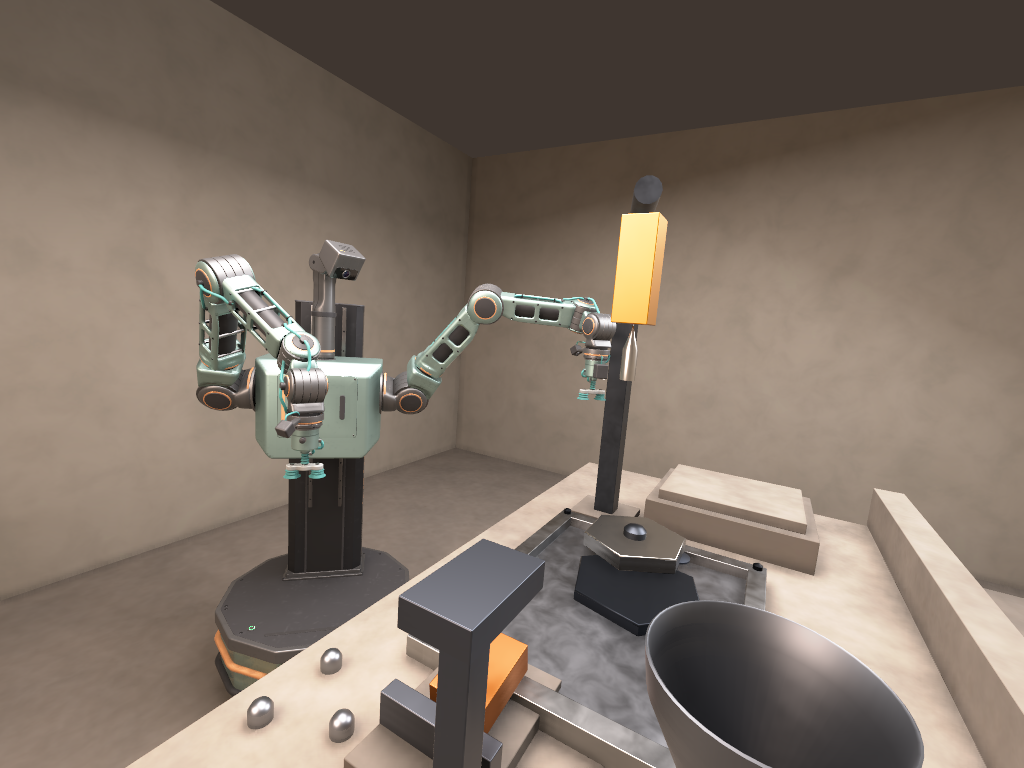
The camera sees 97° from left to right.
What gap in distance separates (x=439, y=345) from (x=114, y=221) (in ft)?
5.08

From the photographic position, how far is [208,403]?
1184mm

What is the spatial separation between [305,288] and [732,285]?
2520 millimetres

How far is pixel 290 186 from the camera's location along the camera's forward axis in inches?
93.51

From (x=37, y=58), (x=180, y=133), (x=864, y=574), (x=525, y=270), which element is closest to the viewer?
(x=864, y=574)

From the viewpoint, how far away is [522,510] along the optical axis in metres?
1.43

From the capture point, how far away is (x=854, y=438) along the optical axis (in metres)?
2.56

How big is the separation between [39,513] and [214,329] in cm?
141.5

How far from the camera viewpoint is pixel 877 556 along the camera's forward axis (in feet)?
4.27

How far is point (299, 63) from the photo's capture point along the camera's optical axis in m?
2.33

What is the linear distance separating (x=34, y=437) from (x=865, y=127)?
4.02 meters

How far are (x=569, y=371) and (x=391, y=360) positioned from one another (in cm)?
128.9

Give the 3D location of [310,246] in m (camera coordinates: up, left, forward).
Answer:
(0.762, 1.117, 2.520)

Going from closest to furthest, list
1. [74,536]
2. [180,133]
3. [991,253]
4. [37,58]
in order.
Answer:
[37,58] → [74,536] → [180,133] → [991,253]

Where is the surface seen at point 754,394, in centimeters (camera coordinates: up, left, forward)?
(-6.4, -148.7, 278.8)

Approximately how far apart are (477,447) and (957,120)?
349.5cm

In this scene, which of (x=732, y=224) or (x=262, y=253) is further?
(x=732, y=224)

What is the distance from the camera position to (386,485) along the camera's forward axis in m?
3.00

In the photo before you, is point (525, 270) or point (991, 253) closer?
point (991, 253)

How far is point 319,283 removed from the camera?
4.099ft

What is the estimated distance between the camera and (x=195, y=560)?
6.516ft

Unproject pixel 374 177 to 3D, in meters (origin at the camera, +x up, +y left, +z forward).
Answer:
(1.288, 0.857, 2.836)

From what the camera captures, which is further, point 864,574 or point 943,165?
point 943,165
